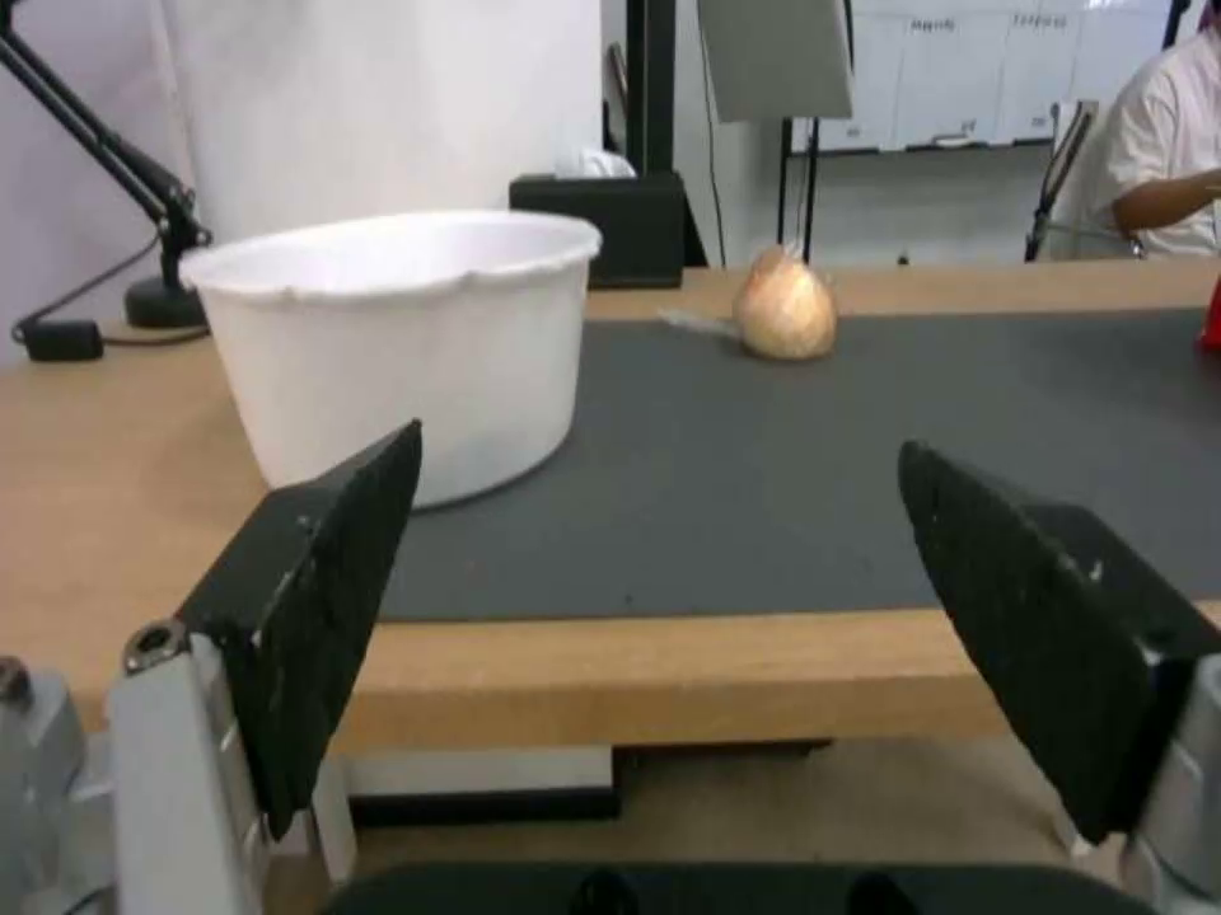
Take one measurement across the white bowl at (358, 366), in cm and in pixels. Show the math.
Physical span ≈ 18.6 cm
Opposite edges: (230, 384), (580, 337)
Span in pixels = √((580 - 230)² + (384 - 337)²) = 353 px
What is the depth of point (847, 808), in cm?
116.0
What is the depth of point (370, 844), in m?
1.11
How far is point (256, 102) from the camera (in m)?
0.79
